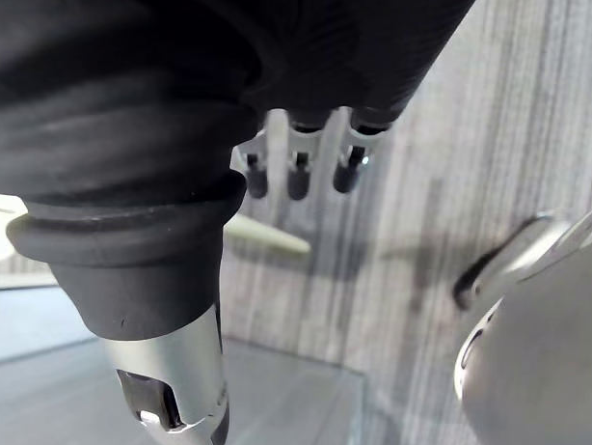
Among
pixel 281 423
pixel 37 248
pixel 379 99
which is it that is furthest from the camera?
pixel 281 423

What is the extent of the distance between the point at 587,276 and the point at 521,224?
397mm

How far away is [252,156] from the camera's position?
0.492 ft

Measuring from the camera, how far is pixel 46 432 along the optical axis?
30.7 cm

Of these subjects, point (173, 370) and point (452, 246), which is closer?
point (173, 370)

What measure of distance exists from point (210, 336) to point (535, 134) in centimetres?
63.8

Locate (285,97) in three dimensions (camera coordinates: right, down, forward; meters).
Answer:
(-0.003, -0.037, 0.088)

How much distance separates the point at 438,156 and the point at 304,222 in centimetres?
28.8

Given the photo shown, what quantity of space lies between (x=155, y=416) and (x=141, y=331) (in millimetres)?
29

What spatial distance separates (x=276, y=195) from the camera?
0.66m

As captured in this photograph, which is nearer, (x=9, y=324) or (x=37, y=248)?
(x=37, y=248)

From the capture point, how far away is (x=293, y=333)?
0.62 metres

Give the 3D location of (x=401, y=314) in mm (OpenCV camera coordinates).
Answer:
(202, 177, 557)

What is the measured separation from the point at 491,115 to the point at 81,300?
650 millimetres

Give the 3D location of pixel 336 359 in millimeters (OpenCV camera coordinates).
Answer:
(81, 282, 588)

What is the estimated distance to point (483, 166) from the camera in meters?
0.53

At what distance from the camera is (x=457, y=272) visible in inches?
20.94

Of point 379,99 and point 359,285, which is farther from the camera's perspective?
point 359,285

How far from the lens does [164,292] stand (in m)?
0.06

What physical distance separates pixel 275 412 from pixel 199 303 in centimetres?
41.9

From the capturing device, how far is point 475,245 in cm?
52.6

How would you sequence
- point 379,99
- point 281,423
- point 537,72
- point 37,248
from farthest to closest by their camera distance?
point 537,72 → point 281,423 → point 379,99 → point 37,248

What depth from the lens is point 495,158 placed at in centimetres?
52.7
